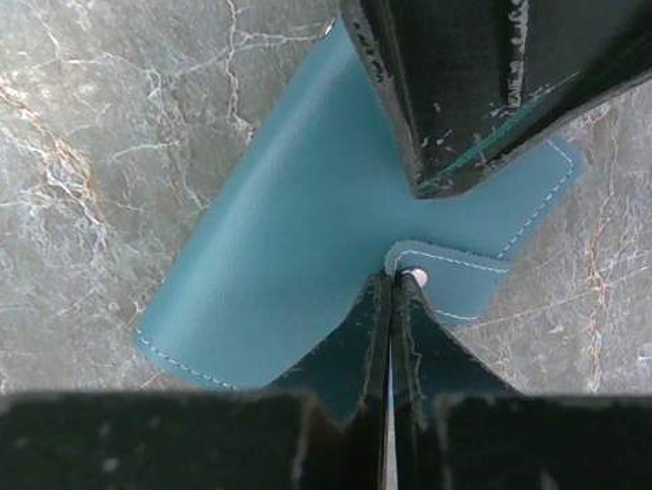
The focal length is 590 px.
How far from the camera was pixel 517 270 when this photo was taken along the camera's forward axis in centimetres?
18.6

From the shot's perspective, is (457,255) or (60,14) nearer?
(60,14)

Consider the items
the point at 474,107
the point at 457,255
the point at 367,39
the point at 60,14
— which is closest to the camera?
the point at 367,39

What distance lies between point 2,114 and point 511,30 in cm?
11.0

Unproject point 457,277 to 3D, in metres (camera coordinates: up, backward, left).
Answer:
(-0.008, -0.155, -0.035)

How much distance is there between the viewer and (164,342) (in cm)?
15.1

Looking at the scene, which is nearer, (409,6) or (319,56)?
(409,6)

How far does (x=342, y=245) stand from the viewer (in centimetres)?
14.7

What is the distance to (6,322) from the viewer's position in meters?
0.157

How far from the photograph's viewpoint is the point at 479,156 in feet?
0.387

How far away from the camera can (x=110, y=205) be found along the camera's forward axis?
5.88 inches

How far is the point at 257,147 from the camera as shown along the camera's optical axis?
13.8cm

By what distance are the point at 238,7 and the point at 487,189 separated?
7.4 centimetres

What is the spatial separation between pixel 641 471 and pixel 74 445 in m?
0.030

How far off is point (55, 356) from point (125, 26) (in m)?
0.087

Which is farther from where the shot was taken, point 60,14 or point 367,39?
point 60,14

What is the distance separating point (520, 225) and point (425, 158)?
0.163ft

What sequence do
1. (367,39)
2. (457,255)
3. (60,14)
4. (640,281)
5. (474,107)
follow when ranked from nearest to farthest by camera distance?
(367,39), (474,107), (60,14), (457,255), (640,281)

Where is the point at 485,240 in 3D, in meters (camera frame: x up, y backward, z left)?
(0.001, -0.155, -0.043)

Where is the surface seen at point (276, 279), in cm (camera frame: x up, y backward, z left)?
(-0.8, -14.8, 1.1)

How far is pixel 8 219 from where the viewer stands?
0.479 feet

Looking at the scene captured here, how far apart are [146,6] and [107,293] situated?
0.237 ft

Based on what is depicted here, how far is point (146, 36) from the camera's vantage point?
13.4cm
